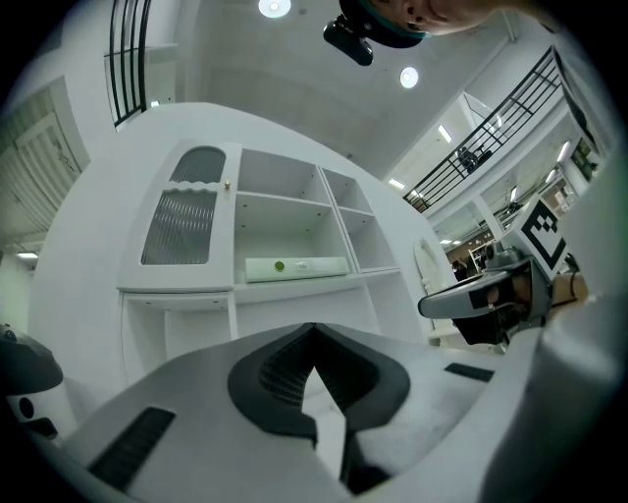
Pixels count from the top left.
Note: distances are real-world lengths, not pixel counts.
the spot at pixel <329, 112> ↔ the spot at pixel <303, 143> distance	121.6 inches
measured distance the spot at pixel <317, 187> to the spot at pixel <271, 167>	10.3 inches
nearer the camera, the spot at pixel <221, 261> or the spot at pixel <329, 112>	The spot at pixel <221, 261>
